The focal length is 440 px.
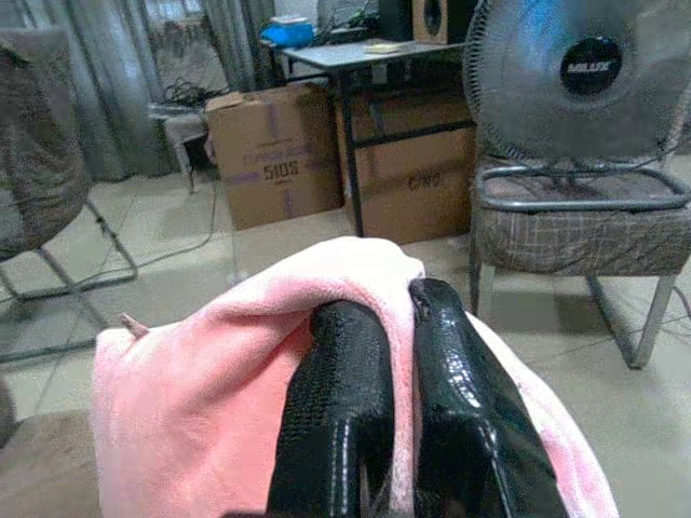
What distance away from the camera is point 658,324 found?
0.95 metres

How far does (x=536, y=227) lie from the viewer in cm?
89.7

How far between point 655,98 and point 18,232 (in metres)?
1.51

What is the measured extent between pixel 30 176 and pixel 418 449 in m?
1.38

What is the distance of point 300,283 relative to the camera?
88 mm

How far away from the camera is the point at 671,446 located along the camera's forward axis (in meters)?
0.89

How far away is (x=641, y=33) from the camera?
0.77 m

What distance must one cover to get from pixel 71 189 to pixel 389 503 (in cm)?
149.1

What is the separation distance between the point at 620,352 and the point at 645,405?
6.39 inches

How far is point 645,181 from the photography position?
96.9 centimetres

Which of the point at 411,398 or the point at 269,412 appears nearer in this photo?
the point at 411,398

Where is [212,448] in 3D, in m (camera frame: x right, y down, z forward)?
(-0.034, 0.048, 0.110)

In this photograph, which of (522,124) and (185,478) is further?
(522,124)

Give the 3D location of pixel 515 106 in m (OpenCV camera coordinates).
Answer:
(0.337, -0.306, 0.889)

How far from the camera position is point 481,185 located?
1032 mm

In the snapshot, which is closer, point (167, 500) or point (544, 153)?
point (167, 500)

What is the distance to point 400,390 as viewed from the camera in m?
0.07
